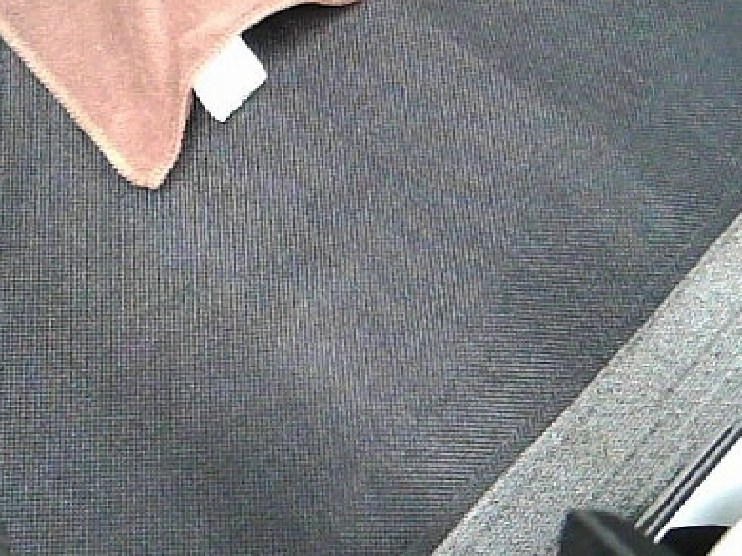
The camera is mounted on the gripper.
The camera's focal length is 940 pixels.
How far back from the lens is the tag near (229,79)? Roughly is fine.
Around 38 cm

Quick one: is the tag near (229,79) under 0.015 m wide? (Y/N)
N

